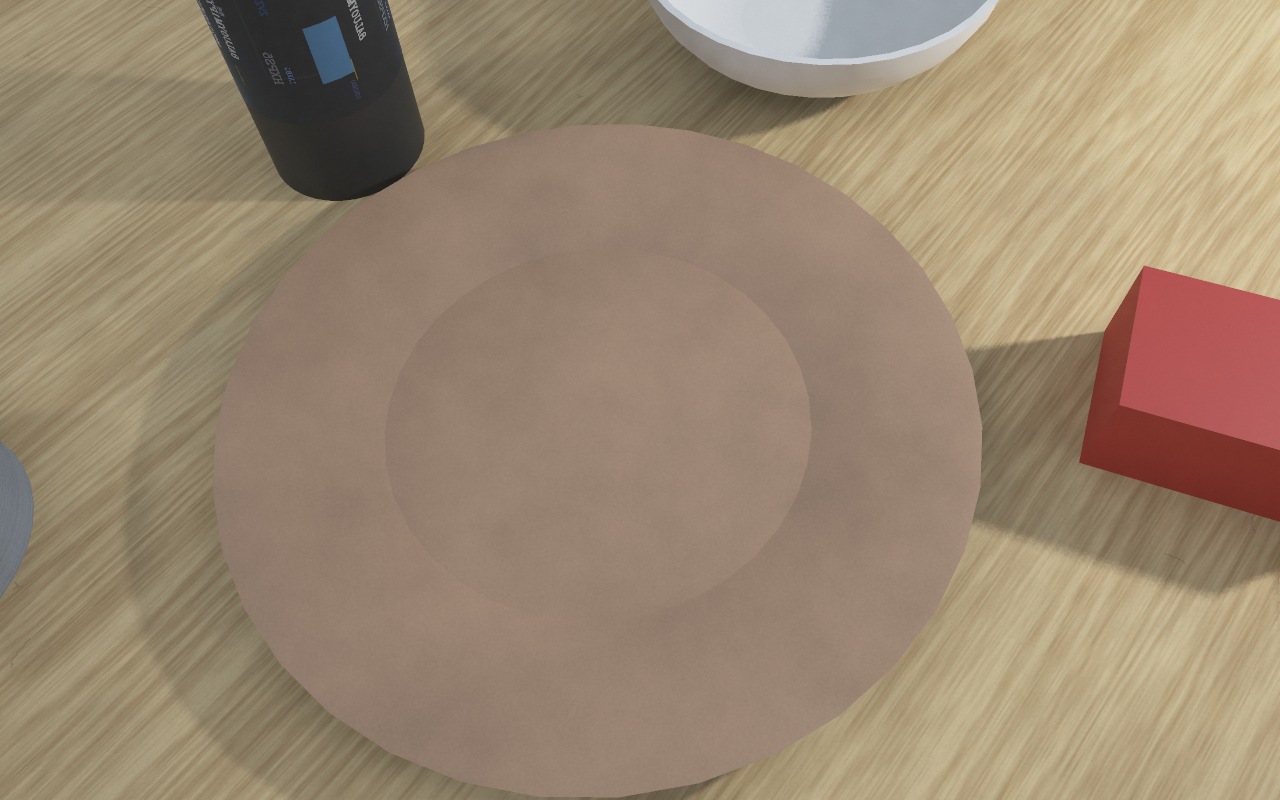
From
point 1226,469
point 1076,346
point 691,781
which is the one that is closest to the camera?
point 691,781

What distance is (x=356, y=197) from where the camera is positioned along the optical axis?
0.41 meters

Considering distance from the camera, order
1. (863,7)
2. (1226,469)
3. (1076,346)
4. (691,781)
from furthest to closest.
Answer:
(863,7), (1076,346), (1226,469), (691,781)

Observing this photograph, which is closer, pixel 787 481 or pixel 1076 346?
pixel 787 481

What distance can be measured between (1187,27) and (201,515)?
42.5 centimetres

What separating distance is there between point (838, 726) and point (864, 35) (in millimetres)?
281

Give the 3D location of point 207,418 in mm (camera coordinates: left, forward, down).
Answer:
(146, 360, 6)

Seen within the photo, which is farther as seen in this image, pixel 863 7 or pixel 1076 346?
pixel 863 7

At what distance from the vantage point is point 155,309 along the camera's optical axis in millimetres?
384

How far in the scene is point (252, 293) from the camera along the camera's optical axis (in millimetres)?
386

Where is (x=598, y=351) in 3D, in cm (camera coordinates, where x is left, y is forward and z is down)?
(1.4, 36.3, -1.7)

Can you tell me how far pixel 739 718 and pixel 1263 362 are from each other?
18.7cm

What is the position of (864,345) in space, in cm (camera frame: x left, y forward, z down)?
(-7.4, 35.3, -1.8)

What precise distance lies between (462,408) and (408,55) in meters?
0.18

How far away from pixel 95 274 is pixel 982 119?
34.2cm

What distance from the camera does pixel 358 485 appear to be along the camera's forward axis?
0.34 m

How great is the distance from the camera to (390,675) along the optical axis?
0.30m

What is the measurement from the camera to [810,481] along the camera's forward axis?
0.33m

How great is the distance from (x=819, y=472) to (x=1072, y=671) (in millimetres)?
92

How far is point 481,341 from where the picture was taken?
367 mm

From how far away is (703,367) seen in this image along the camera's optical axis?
1.176ft

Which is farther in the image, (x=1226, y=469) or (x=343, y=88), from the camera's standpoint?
(x=343, y=88)

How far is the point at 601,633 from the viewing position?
0.31 m
